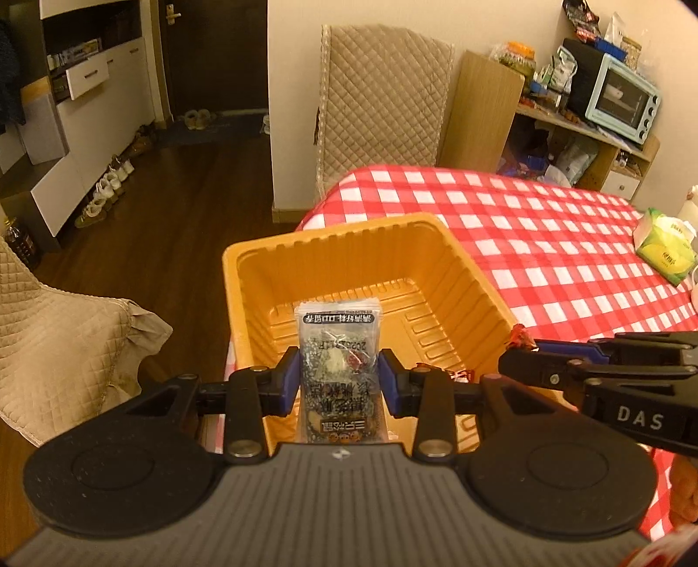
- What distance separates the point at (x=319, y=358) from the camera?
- 5.8 inches
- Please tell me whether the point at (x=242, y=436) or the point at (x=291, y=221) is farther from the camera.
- the point at (x=291, y=221)
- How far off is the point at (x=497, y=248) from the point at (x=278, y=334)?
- 11.9 inches
